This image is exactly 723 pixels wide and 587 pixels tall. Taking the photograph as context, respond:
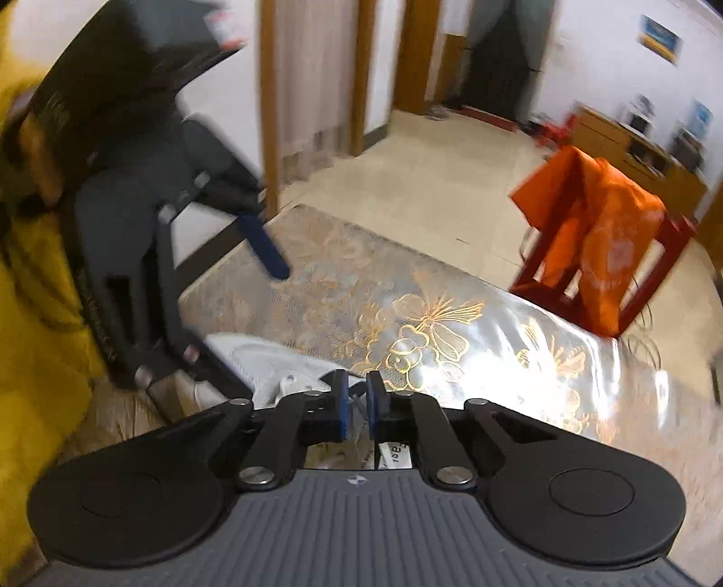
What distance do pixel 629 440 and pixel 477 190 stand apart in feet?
6.418

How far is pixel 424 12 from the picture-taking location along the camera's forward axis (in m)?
2.039

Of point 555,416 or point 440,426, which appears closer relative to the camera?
point 440,426

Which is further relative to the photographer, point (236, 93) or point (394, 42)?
point (394, 42)

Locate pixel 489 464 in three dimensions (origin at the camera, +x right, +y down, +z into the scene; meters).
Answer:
(0.029, 0.038, 0.065)

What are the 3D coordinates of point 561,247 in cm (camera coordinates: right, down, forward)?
(48.2, -11.3, 68.8)

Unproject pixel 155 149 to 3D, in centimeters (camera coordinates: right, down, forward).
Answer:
(-8.9, -6.5, 12.0)

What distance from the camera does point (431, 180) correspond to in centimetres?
197.0

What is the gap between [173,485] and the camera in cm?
4.8

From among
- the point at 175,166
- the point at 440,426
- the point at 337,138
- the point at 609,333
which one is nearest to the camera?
the point at 440,426

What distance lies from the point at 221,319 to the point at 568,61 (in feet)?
12.468

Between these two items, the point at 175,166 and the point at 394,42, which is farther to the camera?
the point at 394,42

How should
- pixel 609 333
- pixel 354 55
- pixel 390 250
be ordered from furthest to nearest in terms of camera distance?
pixel 354 55 > pixel 609 333 > pixel 390 250

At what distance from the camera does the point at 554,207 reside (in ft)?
2.165

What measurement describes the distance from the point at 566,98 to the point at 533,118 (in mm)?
456

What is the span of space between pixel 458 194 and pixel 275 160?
3.567 ft

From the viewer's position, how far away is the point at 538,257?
0.729m

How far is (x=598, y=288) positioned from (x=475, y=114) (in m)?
3.235

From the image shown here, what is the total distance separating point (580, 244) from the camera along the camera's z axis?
662mm

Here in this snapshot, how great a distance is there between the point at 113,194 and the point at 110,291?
38mm

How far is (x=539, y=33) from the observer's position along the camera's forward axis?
2211 mm

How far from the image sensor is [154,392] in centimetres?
23.2

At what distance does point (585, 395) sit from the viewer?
10.25 inches
